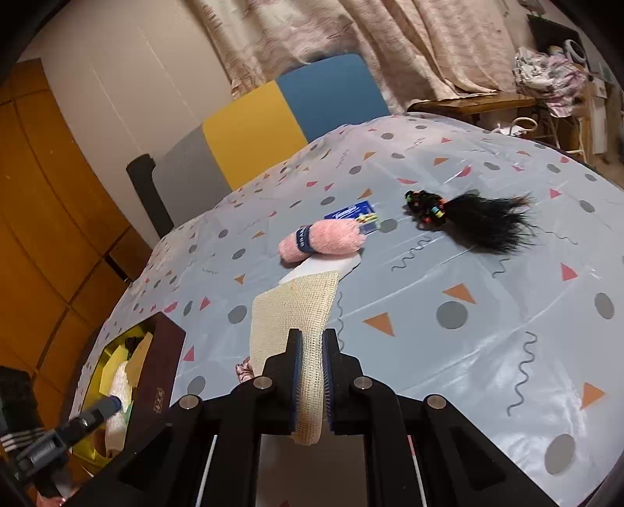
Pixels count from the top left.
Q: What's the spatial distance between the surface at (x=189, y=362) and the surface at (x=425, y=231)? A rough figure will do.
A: ~0.36 metres
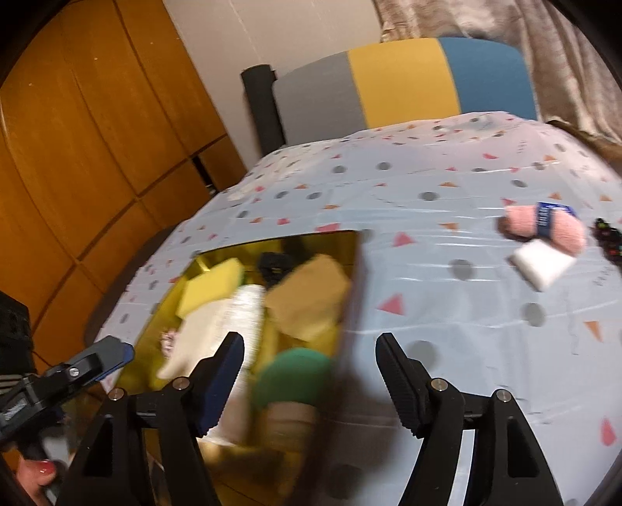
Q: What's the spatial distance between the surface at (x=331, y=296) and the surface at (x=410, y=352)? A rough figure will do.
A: ~0.09 metres
